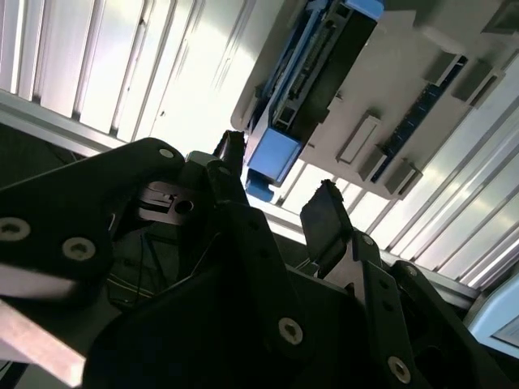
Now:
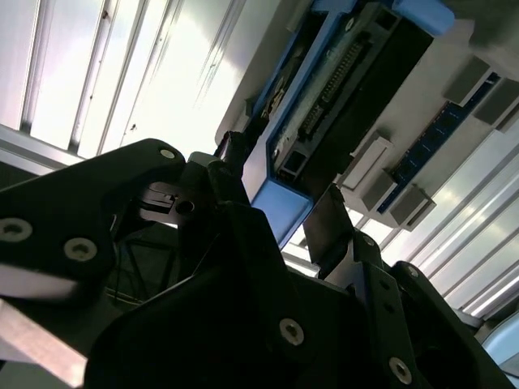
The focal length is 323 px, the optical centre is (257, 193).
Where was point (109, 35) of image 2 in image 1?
[144, 37]
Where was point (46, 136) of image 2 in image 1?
[92, 122]
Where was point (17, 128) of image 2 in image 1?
[69, 116]
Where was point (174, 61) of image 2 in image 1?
[196, 57]
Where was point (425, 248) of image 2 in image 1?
[420, 219]
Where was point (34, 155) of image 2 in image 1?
[82, 138]
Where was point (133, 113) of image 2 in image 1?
[162, 102]
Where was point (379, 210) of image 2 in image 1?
[372, 180]
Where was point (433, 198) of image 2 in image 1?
[422, 170]
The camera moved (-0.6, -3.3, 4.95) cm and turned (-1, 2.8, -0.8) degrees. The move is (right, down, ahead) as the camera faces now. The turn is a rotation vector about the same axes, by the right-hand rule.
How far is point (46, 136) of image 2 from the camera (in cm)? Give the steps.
In image 1: (92, 122)
Lens distortion: small
With the camera's turn undone = (92, 122) rotated by (1, -2.8, 0.8) degrees = (72, 112)
Disparity in x = 72 - 46 = 26 px
Pixels from centre = 72 - 257 = -185 px
Depth = (focal length * move right - pixels from centre * move ahead) / disparity = (323 * (-0.6) - (-185) * 4.95) / 26 = (-193.8 - (-915.75)) / 26 = 721.95 / 26 = 27.8 cm
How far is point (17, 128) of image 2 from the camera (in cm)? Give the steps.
In image 1: (69, 116)
Lens distortion: small
With the camera's turn undone = (69, 116) rotated by (1, -2.8, 0.8) degrees = (48, 105)
Disparity in x = 48 - 17 = 31 px
Pixels from centre = 48 - 257 = -209 px
Depth = (focal length * move right - pixels from centre * move ahead) / disparity = (323 * (-0.6) - (-209) * 4.95) / 31 = (-193.8 - (-1034.55)) / 31 = 840.75 / 31 = 27.1 cm
